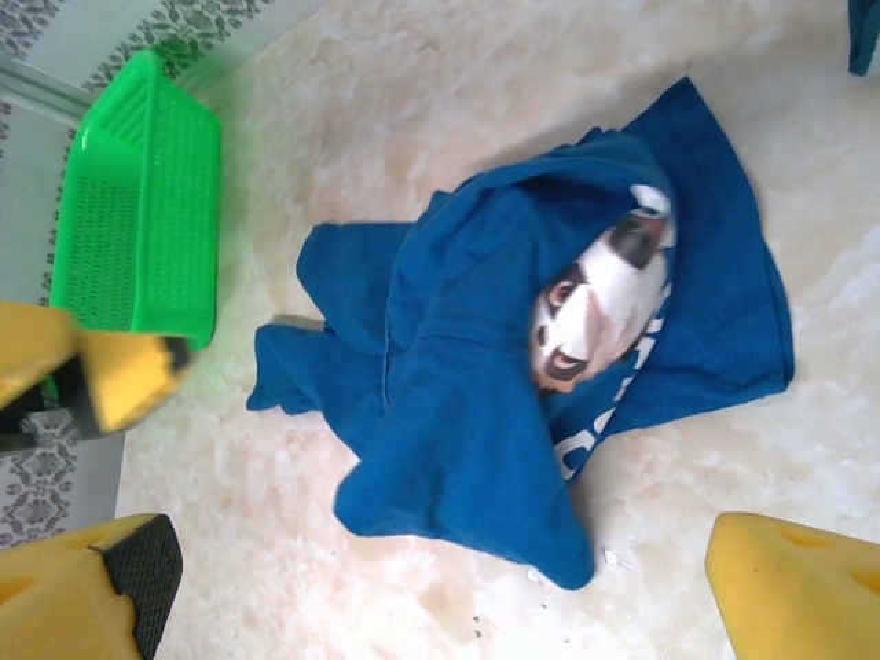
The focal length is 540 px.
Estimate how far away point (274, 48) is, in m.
0.608
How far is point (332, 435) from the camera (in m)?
0.447
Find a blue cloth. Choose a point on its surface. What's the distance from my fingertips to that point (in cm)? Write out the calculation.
Where the fingertips would meet: pixel (443, 540), depth ≈ 9.3 cm
Blue cloth: pixel (417, 371), depth ≈ 24.2 cm
Forward = object depth - fingertip depth = 24.2 - 9.3 = 14.9 cm
Right of the fingertips ≈ -1.1 cm
Down from the fingertips ≈ -1.9 cm
Total distance = √(forward² + right² + down²) = √(14.9² + (-1.1)² + (-1.9)²) = 15.1 cm
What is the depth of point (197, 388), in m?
0.604
